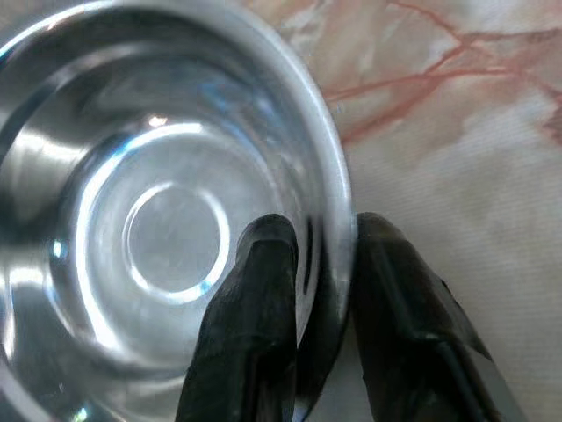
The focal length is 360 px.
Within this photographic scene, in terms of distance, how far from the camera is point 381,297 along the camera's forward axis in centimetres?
6.5

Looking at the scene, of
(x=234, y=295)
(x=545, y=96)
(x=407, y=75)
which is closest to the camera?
(x=234, y=295)

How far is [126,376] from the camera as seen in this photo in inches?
4.77

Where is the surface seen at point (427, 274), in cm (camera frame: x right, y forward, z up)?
(2.9, 7.0, -1.3)

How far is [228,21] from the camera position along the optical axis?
0.292 feet

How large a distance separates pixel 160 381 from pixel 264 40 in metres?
0.111

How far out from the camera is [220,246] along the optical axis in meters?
0.125

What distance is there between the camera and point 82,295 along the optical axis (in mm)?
135

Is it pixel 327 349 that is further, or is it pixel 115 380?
pixel 115 380

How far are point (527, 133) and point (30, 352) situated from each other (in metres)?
0.165

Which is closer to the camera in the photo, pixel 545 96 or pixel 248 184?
pixel 545 96

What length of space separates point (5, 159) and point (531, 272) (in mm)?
169

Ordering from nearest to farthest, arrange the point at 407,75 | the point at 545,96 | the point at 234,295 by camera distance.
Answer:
the point at 234,295, the point at 545,96, the point at 407,75

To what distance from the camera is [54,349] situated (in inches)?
4.84

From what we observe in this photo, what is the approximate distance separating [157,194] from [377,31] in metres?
0.104

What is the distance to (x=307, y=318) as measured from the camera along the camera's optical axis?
2.99 inches

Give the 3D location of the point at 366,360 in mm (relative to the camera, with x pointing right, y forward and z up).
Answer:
(17, 70, -30)

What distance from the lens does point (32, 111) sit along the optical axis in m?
0.125

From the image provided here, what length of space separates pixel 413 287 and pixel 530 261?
47 mm

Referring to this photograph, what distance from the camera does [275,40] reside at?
87 mm

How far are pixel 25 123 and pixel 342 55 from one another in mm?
119

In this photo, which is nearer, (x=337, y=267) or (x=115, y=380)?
(x=337, y=267)

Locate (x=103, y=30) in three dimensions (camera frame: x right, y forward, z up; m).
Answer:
(-0.055, 0.109, 0.054)
